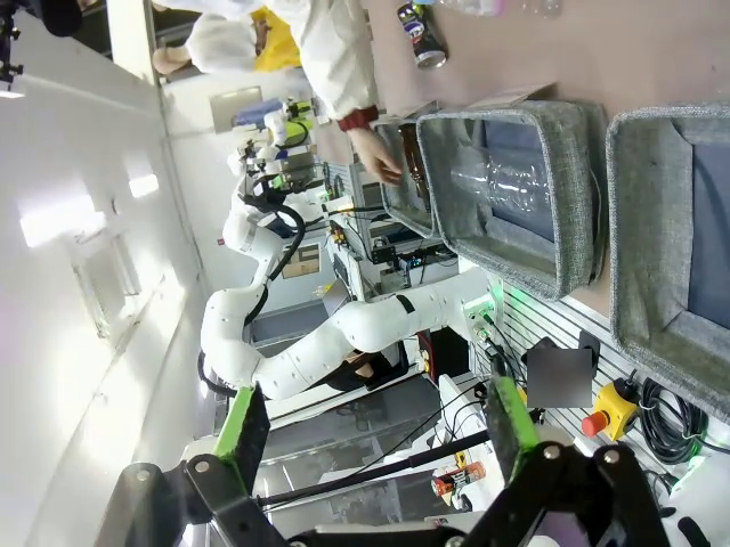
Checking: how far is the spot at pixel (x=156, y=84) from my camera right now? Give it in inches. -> Approx. 185.1 inches
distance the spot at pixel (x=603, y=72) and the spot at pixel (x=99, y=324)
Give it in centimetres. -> Approx. 293.7 centimetres
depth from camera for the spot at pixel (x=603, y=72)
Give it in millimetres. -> Approx. 348 millimetres
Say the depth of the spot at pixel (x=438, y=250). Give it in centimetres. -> Approx. 248.7 centimetres
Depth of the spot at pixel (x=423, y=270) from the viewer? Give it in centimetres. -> Approx. 247.5 centimetres
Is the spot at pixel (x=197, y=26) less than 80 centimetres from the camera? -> No
